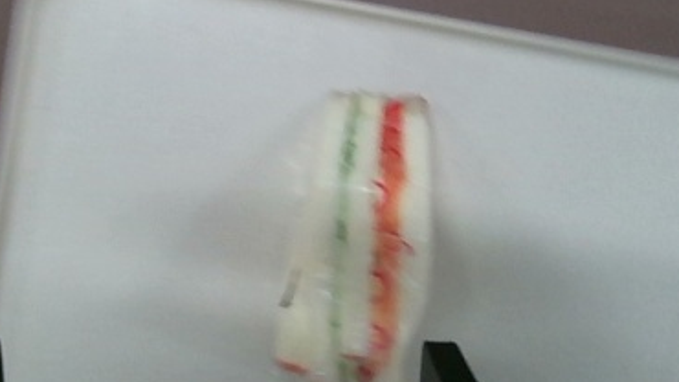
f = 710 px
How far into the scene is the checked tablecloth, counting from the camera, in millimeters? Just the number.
checked tablecloth not found
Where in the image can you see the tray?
(140, 224)
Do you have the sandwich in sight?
yes
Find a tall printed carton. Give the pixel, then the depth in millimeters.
no tall printed carton in view
